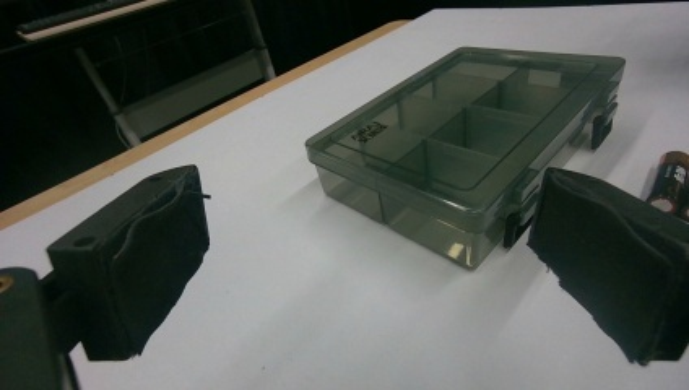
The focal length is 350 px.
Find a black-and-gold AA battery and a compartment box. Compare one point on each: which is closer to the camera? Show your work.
Black-and-gold AA battery: at (668, 192), depth ≈ 19.1 cm
Compartment box: at (431, 160), depth ≈ 22.2 cm
Compare the depths: 19.1 < 22.2
Answer: black-and-gold AA battery
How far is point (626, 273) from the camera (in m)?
0.063
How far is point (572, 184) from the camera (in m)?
0.076
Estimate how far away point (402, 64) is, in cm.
46.4
